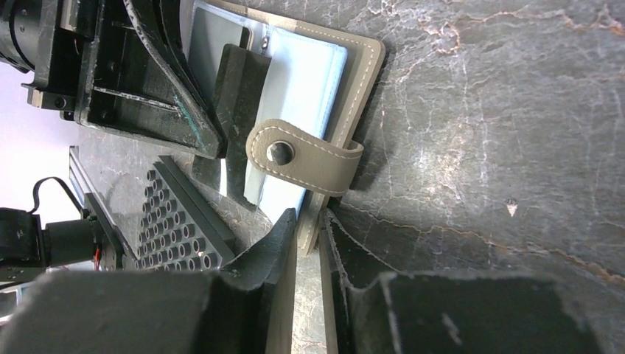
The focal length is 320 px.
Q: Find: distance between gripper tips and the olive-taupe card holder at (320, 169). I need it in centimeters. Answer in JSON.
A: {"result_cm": 3.5}
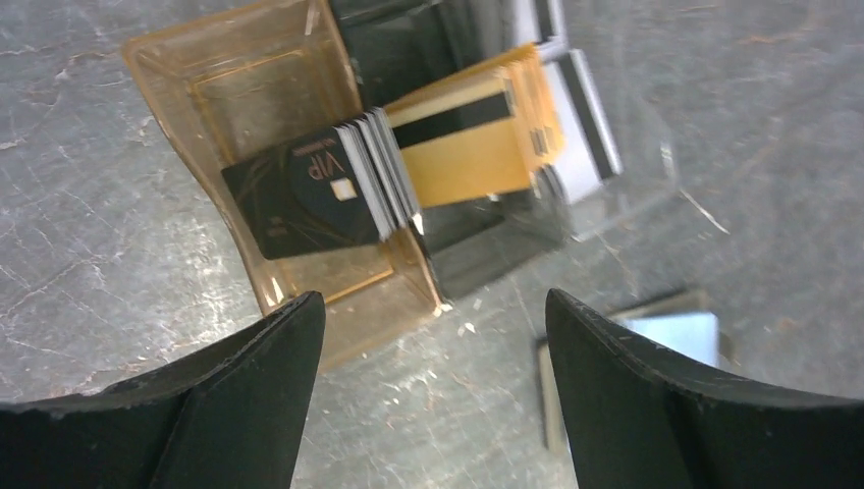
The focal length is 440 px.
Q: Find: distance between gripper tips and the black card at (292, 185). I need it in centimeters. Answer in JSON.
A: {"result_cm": 10.2}
